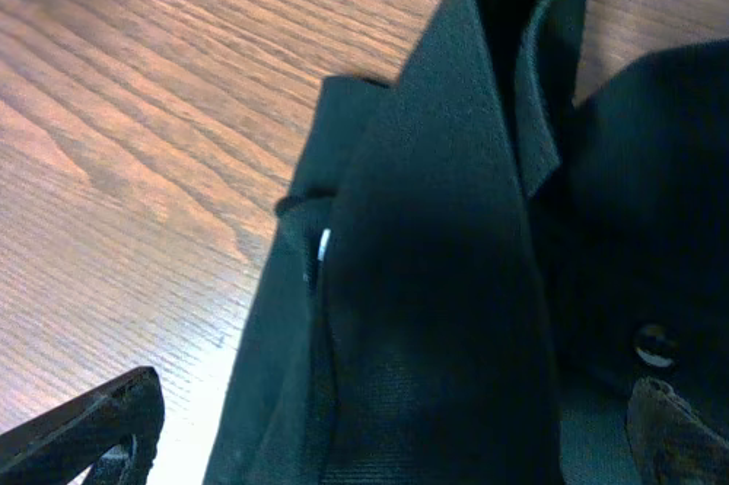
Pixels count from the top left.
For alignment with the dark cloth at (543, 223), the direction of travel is right.
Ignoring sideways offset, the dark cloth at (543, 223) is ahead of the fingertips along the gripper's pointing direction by 87 mm.
